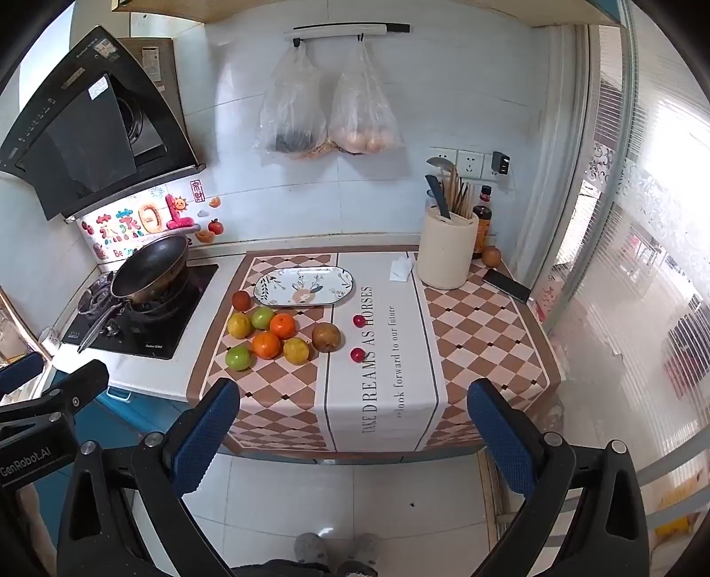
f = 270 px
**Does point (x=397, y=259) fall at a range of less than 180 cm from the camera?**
yes

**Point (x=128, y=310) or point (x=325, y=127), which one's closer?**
point (x=325, y=127)

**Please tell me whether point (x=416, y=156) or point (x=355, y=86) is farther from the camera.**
point (x=416, y=156)

